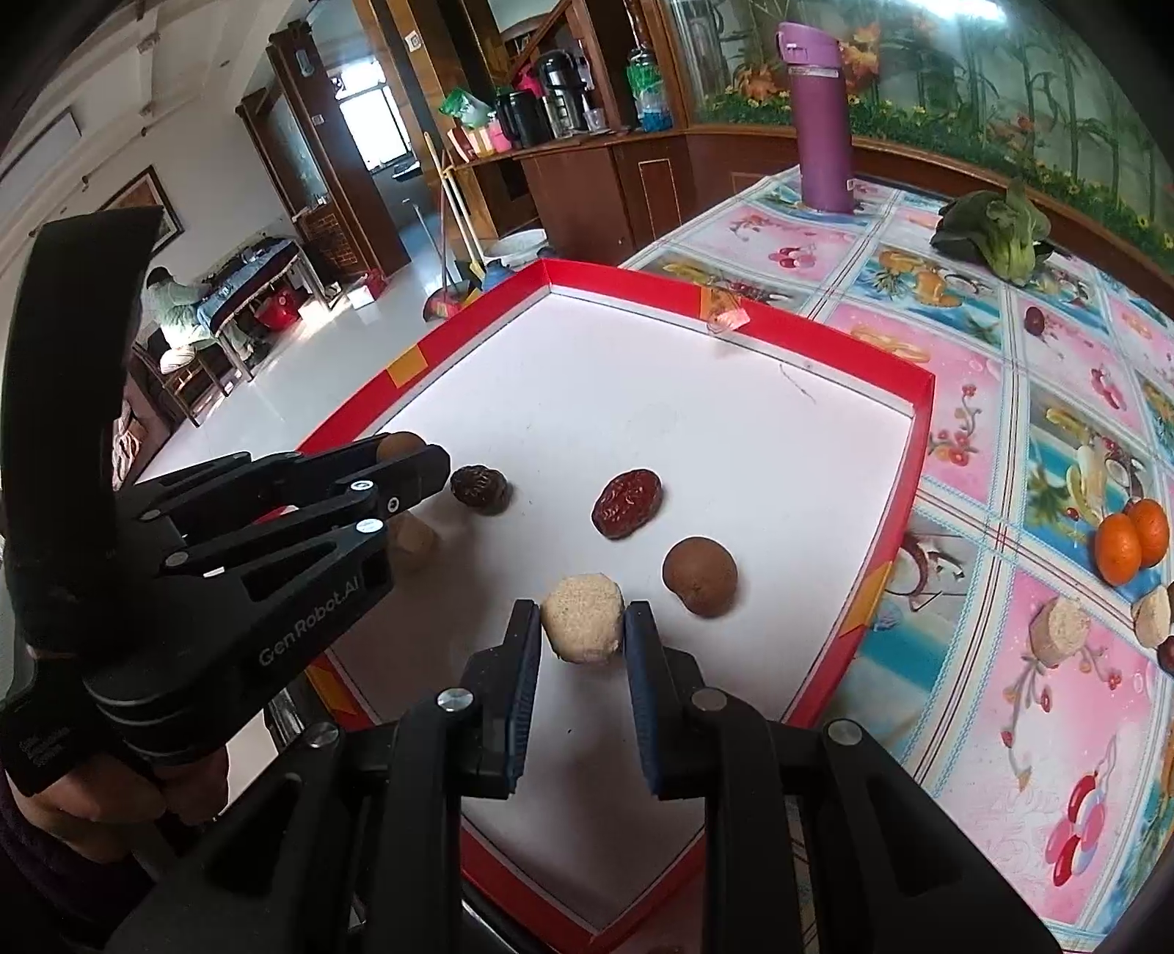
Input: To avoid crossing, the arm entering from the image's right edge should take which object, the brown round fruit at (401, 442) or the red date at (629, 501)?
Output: the red date
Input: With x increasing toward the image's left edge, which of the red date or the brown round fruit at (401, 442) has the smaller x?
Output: the red date
